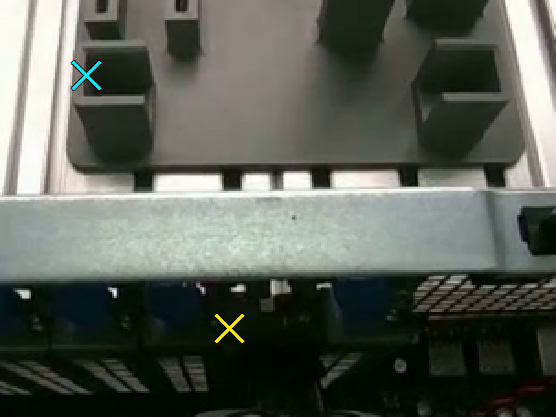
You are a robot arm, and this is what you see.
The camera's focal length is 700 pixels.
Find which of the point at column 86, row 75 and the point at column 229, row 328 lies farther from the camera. The point at column 86, row 75
